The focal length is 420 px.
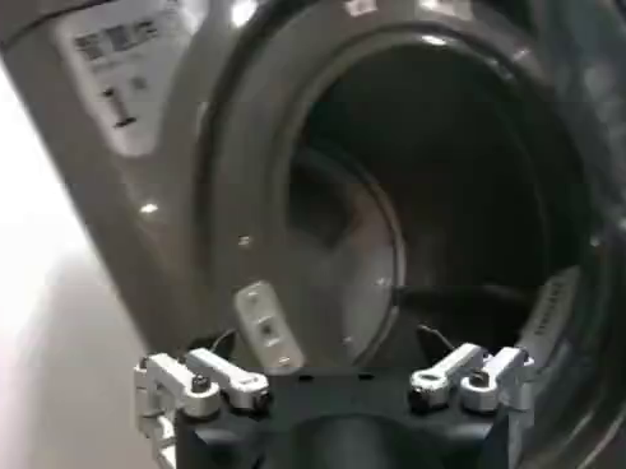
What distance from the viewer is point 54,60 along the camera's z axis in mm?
299

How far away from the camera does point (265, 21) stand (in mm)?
346

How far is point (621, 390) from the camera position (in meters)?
0.455

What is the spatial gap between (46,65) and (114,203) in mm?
108

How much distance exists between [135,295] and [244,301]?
8.1 cm

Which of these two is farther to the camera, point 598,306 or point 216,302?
point 598,306

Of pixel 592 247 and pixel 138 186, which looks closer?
pixel 138 186

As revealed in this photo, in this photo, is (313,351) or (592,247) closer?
(313,351)

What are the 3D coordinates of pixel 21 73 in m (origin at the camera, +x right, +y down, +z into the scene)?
(-0.207, -0.114, 0.296)

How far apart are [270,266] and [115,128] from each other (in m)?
0.157

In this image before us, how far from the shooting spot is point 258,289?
13.26 inches

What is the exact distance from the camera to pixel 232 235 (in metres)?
0.333

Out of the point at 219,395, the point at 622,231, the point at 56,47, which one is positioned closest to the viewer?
the point at 219,395

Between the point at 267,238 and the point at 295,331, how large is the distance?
0.080 m

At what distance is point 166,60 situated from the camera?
1.067ft

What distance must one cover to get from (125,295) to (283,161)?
0.544ft

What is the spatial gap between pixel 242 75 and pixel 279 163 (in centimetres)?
7.6

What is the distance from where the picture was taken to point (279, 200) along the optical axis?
360mm

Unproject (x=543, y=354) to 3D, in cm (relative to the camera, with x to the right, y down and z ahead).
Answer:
(27.5, 14.3, 49.7)

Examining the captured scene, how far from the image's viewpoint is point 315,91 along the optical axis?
15.06 inches

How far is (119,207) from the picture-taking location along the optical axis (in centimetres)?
30.7

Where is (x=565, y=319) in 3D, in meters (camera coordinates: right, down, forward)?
(0.300, 0.101, 0.498)

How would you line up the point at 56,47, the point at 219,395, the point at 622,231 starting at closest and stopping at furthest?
the point at 219,395, the point at 56,47, the point at 622,231
